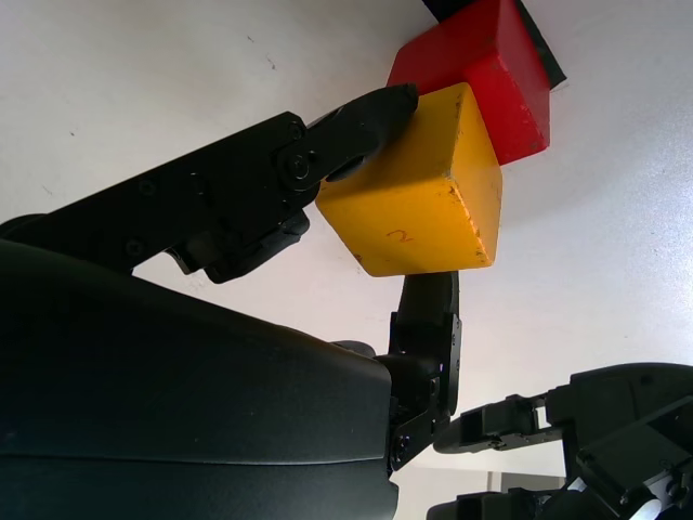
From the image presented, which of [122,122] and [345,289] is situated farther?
[345,289]

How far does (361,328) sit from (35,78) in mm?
326

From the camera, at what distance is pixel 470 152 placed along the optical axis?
0.401 feet

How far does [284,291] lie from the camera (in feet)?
1.371

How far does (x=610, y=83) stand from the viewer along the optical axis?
0.178 meters

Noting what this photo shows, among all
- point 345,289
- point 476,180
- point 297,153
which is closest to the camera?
point 297,153

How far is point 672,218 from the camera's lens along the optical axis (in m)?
0.225

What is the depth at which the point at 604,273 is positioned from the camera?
0.895 feet

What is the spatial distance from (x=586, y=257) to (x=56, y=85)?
1.146 feet

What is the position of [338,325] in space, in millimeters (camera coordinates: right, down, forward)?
(-18, 68, 448)

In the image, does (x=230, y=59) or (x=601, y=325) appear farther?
(x=601, y=325)

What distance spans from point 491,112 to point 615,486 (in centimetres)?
14.9

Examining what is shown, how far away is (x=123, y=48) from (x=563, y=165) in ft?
0.791

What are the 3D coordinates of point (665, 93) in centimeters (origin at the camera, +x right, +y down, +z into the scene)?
(12.9, -7.0, 17.6)

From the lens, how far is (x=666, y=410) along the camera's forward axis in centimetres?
18.2

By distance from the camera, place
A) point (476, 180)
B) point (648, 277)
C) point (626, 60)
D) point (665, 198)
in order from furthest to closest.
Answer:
point (648, 277)
point (665, 198)
point (626, 60)
point (476, 180)

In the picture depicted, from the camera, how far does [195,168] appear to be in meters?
0.080

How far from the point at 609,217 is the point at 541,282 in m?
0.074

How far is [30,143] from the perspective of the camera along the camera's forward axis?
32.0cm

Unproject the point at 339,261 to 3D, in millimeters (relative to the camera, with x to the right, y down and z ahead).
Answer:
(-13, 0, 346)

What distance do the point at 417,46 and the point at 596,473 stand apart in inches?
7.37

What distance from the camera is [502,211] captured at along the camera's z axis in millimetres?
253
